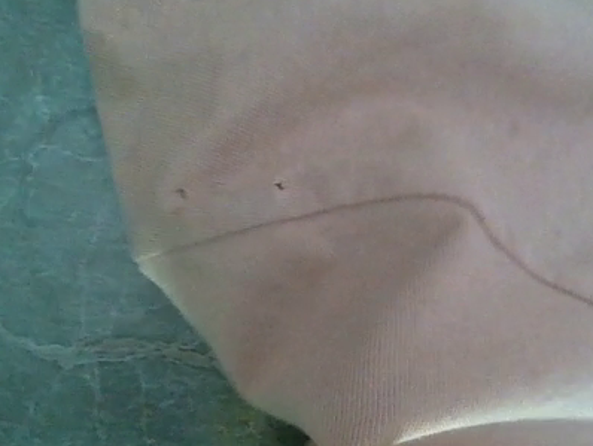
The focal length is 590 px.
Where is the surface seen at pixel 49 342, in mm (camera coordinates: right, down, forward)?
(-55, 27, 133)

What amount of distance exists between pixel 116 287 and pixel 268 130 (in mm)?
49

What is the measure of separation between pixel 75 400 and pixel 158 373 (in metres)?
0.019

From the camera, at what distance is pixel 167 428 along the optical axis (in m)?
0.136

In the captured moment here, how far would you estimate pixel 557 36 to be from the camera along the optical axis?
0.462 feet

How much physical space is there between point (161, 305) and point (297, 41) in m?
0.067

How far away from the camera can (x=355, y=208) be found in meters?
0.135

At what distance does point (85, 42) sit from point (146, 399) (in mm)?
80

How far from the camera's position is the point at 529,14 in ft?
0.459

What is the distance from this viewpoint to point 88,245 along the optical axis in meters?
0.134

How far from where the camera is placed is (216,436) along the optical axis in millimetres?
137

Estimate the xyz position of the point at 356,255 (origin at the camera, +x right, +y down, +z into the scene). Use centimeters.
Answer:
(1.4, 0.8, 13.2)

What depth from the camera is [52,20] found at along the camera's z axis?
13.4cm

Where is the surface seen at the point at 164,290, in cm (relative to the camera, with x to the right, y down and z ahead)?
(-3.0, 1.6, 13.6)

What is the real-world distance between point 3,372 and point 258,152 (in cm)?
7.4

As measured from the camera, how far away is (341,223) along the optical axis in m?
0.134

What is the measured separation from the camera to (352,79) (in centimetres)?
13.6

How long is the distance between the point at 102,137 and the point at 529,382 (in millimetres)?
114
